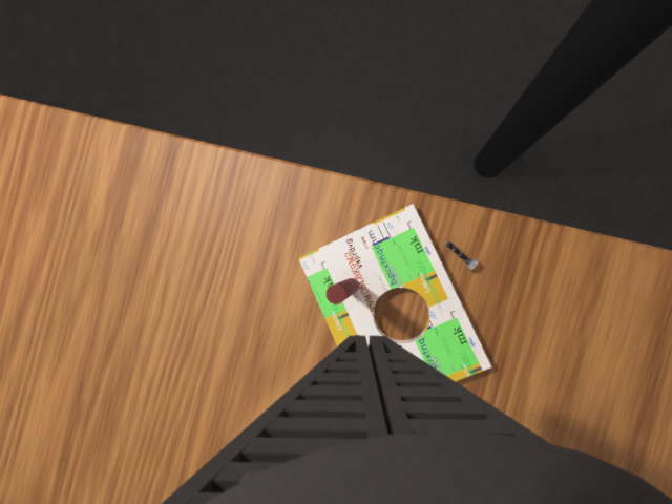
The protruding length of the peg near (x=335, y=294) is 6 cm.
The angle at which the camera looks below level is 79 deg.
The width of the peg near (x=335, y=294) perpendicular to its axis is 1 cm.
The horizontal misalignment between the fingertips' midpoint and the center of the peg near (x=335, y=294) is 2 cm.
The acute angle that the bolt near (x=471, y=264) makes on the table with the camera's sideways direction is 42 deg.
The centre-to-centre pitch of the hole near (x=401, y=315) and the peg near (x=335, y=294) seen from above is 4 cm.
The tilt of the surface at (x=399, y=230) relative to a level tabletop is 0 deg.
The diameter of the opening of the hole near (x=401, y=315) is 3 cm.
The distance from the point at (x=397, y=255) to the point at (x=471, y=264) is 4 cm.
